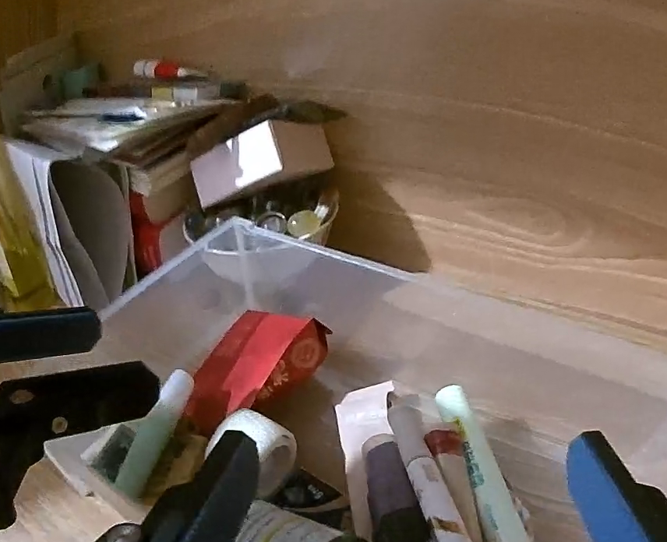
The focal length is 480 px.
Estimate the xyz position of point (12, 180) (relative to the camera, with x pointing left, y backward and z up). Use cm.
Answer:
(24.6, -30.3, 7.3)

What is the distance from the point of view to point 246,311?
0.978 ft

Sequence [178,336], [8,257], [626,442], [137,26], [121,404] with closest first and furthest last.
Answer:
[121,404], [626,442], [178,336], [8,257], [137,26]

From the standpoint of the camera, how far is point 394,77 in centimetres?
29.8

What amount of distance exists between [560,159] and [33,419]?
294 millimetres

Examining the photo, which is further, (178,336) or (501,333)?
(178,336)

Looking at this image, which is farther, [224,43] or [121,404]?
[224,43]

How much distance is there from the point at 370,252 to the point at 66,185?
0.230m

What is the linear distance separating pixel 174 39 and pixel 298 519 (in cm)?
37.8

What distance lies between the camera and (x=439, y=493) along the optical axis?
0.155 meters

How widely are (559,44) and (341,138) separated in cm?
16.5

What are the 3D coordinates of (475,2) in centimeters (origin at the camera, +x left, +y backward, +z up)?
(-7.8, -24.7, 16.3)

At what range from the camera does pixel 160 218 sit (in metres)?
0.328

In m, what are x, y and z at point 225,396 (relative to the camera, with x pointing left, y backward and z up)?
(0.055, -0.231, -0.061)

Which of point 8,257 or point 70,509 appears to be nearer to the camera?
point 70,509

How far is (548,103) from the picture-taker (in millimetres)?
256

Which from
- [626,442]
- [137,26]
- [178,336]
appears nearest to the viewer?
[626,442]

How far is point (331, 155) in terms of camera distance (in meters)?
0.350

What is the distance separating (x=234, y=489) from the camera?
0.093 meters

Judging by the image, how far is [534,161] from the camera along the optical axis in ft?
0.915

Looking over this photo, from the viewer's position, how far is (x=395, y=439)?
197 mm

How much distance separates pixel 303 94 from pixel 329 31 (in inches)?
2.06

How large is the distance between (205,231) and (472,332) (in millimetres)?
193
